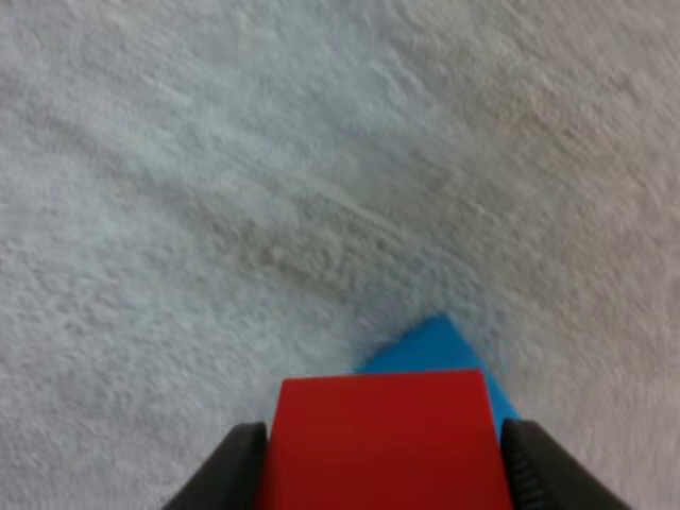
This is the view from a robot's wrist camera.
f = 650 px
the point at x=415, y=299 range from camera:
222 millimeters
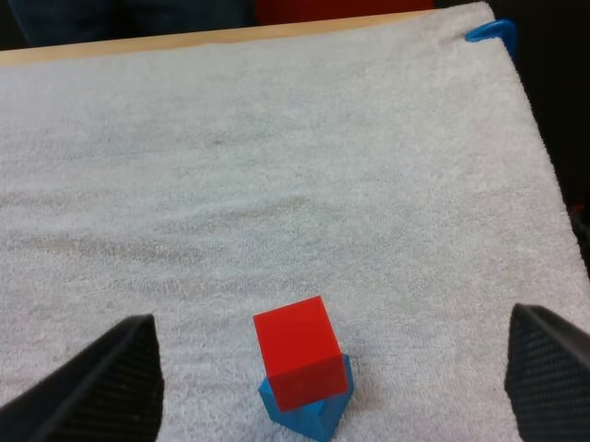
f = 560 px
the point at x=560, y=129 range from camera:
1057 millimeters
